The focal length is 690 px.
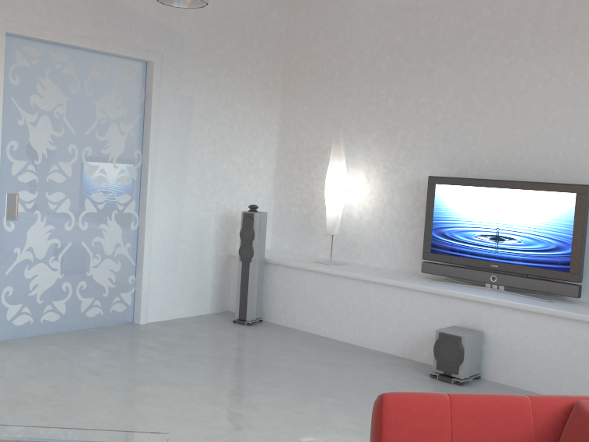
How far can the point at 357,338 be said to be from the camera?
20.7 feet

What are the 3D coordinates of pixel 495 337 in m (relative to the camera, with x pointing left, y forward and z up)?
(-1.56, 5.46, -0.90)

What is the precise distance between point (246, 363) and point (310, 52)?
3.57 metres

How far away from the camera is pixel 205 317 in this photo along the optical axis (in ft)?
23.0

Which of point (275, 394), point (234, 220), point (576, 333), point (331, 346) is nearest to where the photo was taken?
point (275, 394)

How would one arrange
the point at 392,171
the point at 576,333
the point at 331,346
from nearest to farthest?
the point at 576,333, the point at 331,346, the point at 392,171

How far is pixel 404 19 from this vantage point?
21.8ft

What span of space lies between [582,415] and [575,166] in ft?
11.5

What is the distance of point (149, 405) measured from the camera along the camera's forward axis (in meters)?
4.33

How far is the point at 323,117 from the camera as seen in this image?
7.29 meters

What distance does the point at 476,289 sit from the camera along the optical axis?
19.0 ft

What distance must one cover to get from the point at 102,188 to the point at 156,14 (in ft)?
5.56

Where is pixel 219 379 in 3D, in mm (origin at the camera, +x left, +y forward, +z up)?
(541, 4987, -1144)

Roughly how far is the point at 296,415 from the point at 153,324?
2.54 meters

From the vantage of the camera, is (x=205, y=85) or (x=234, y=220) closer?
(x=205, y=85)

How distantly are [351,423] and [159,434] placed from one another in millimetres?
1540

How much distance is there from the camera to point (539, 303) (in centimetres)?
535

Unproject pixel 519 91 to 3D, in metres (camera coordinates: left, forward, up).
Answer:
(-1.90, 5.92, 1.10)

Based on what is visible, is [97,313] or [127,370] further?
[97,313]

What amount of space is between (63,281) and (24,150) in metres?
1.19

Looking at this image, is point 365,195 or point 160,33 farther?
point 365,195

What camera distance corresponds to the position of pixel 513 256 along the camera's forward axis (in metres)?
5.73

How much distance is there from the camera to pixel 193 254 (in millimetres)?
6929
